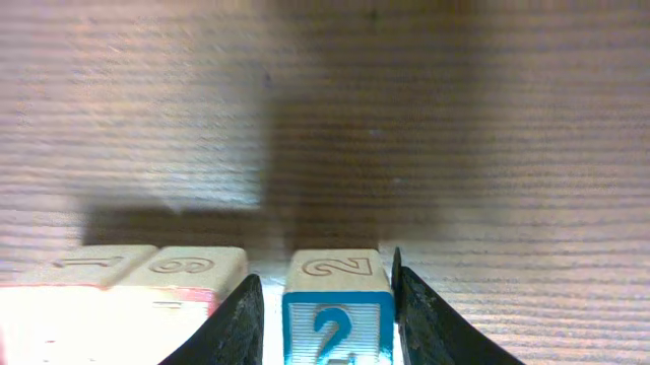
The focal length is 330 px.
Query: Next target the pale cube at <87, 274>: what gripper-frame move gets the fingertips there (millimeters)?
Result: Using the gripper's own axes, the move from the fingertips to the pale cube at <87, 274> is 66 mm left, 9 mm up and 0 mm forward.
